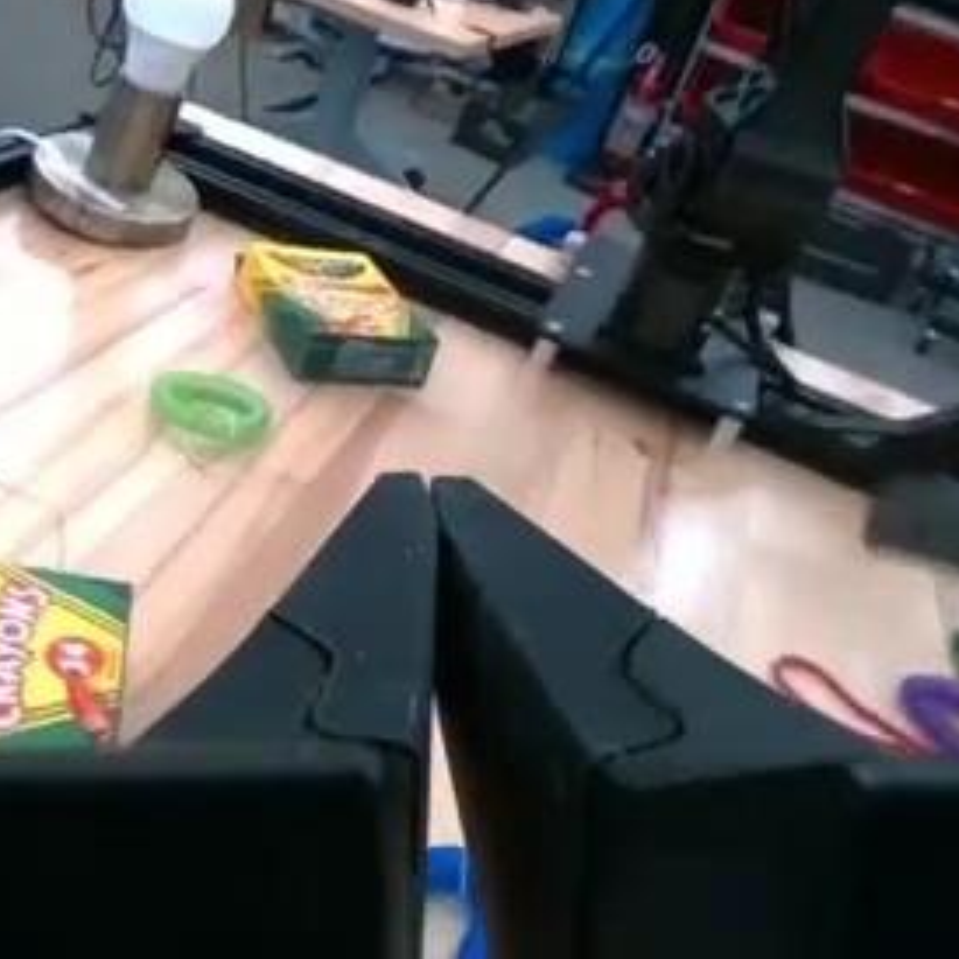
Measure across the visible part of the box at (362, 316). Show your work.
Actual span: about 8.5 cm
Edges: (253, 309), (421, 320)
Apparent span = sqrt((421 - 253)^2 + (320 - 309)^2) = 168 px
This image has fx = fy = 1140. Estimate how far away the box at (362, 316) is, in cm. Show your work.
Depth = focal length * actual span / apparent span = 1140 * 8.5 / 168 = 57.7 cm
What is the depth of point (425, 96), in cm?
370.2
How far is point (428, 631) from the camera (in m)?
0.076
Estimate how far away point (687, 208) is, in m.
0.590
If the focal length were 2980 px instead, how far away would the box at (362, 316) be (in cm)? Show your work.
Depth = focal length * actual span / apparent span = 2980 * 8.5 / 168 = 150.8 cm
